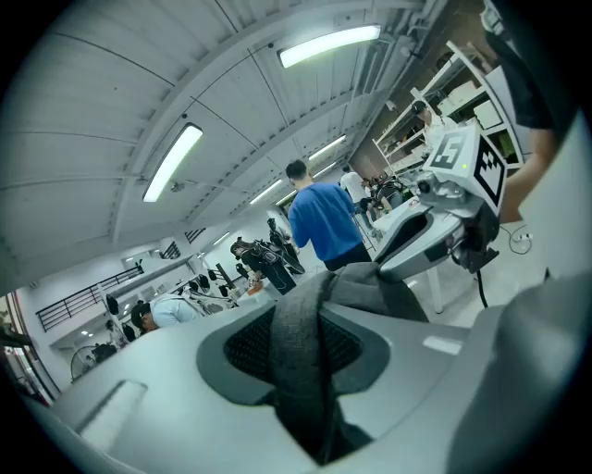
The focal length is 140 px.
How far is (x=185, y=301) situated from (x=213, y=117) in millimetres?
2041

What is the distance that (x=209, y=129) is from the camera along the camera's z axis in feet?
4.742

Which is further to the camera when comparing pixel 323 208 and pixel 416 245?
pixel 323 208

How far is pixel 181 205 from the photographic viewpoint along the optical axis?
2.601 m

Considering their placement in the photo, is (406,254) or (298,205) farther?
(298,205)

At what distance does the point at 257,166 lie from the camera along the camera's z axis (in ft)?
10.429

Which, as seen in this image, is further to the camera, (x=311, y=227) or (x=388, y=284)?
(x=311, y=227)

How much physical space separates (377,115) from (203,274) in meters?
6.279

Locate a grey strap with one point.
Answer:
(296, 392)

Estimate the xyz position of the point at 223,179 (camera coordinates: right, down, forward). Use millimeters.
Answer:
(-1546, -1234, 2826)

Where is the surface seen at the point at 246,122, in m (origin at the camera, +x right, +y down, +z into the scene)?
(-0.701, -1.709, 1.743)

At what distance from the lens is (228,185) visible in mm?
2874

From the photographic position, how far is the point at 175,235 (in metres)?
2.848

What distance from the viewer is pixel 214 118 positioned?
1.322 meters

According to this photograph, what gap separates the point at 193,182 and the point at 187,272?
2206 millimetres

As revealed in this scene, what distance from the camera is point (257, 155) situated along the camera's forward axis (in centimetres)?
261.6

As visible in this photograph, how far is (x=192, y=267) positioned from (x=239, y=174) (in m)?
2.405

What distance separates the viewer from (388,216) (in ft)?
4.207
